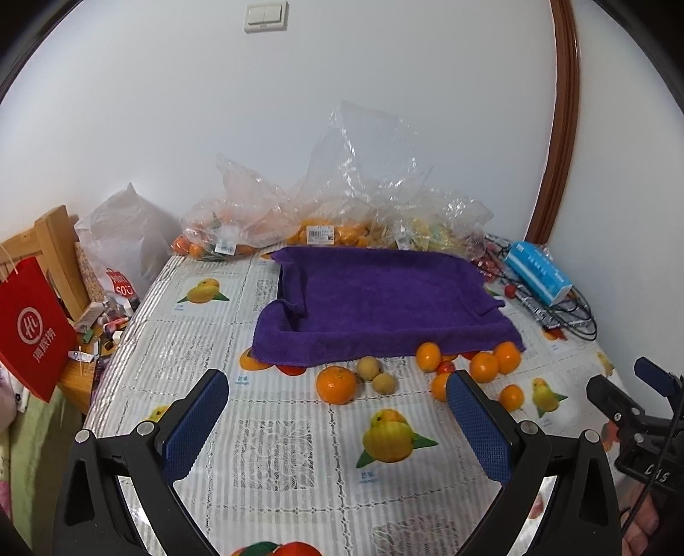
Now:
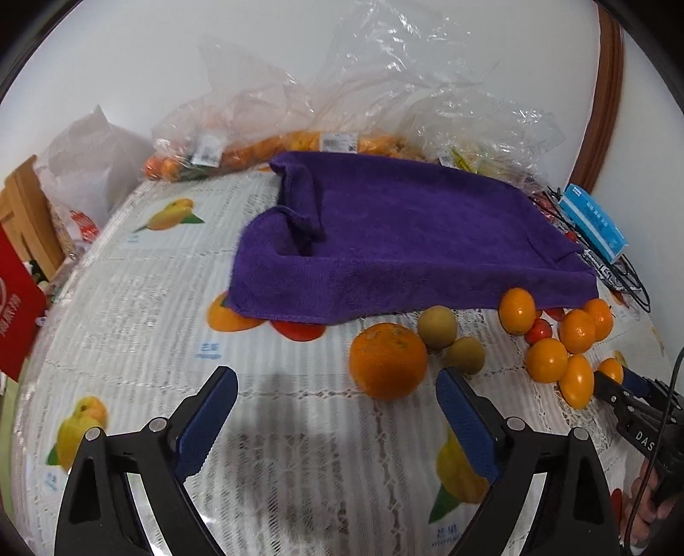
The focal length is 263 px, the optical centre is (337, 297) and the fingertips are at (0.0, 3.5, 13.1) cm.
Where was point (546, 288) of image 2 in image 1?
[457, 339]
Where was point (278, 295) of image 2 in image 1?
[279, 351]
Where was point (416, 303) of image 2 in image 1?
[357, 355]
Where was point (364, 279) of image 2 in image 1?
[324, 343]
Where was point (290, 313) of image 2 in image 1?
[286, 361]
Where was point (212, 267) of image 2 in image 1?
[239, 333]
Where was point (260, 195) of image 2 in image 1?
[265, 281]
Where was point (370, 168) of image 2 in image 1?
[341, 257]
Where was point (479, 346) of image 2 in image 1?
[396, 378]
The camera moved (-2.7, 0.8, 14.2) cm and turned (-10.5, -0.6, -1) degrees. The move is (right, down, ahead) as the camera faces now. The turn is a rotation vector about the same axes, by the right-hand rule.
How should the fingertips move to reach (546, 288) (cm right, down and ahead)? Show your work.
In image 1: (457, 339)
Lens distortion: too large to triangulate
Estimated depth: about 17.9 cm
Right of the camera: about 18.5 cm
Down from the camera: about -0.8 cm
Offset = (right, down, depth) - fingertips = (18.5, -0.8, 17.9) - (0.0, 3.5, 13.1) = (18.5, -4.3, 4.8) cm
Between the fingers? no
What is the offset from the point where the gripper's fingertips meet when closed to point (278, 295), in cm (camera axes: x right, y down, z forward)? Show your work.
In image 1: (279, 351)
Lens distortion: small
Corrected for the turn = (279, 351) rotated by (10.5, 0.6, 1) degrees = (283, 301)
Disparity in y = 301 - 295 = 6 px, too small to triangulate
Estimated depth: about 15.7 cm
Right of the camera = (x - centre x) * depth / focal length = (278 - 337) * 15.7 / 263 = -3.5 cm
Down from the camera = (y - centre y) * depth / focal length = (295 - 297) * 15.7 / 263 = -0.1 cm
Offset = (right, down, depth) - fingertips = (-3.5, -0.1, 15.7) - (0.0, 3.5, 13.1) = (-3.5, -3.6, 2.6) cm
Between the fingers? no
